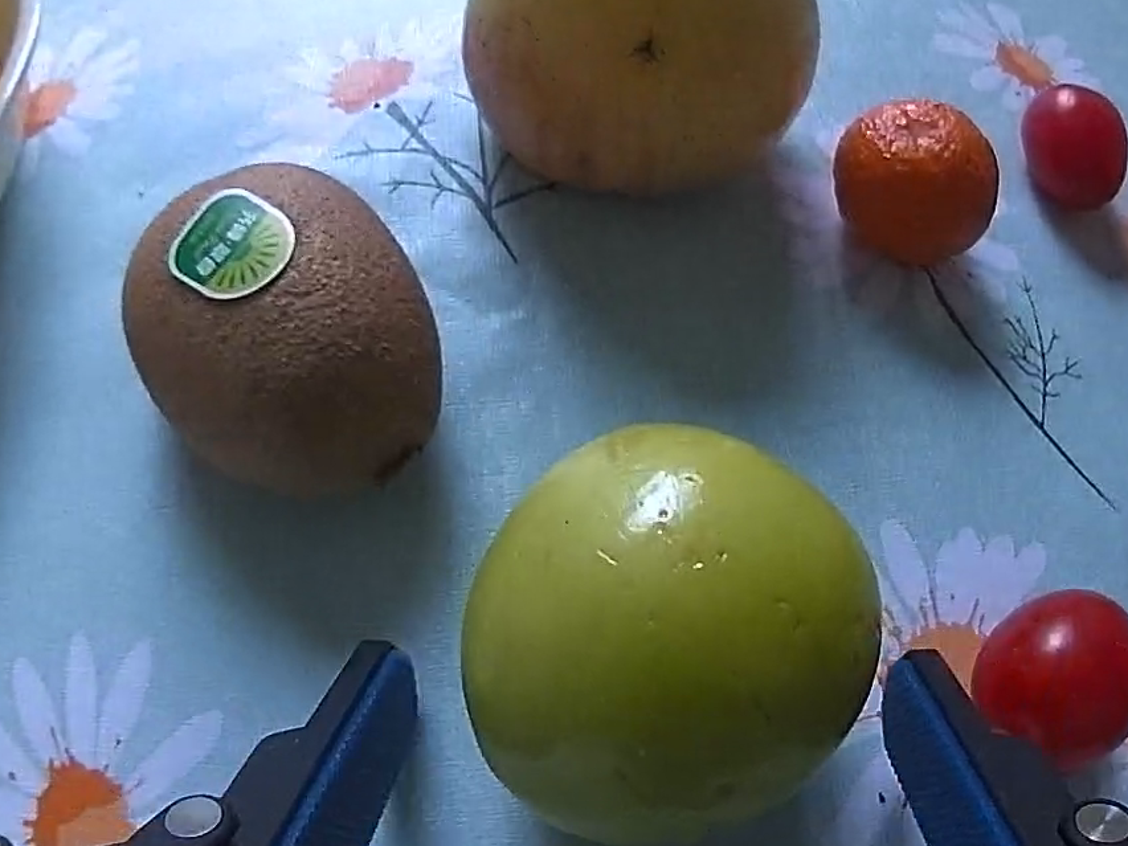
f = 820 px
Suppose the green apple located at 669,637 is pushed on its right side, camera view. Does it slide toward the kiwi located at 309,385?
yes

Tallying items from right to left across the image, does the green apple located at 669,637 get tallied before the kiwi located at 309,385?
yes

